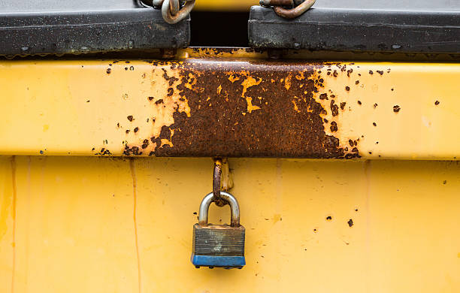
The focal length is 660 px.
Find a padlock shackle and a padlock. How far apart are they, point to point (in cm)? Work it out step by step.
Padlock shackle: pixel (228, 200), depth ≈ 53.8 cm
Padlock: pixel (219, 237), depth ≈ 53.4 cm
Offset across the image ≈ 3.1 cm
Depth offset = 53.8 − 53.4 = 0.4 cm
Straight-line distance = √(offset across the image² + depth offset²) = √(3.1² + 0.4²) = 3.1 cm
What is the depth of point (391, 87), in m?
0.522
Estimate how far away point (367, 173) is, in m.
0.552
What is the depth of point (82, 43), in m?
0.523
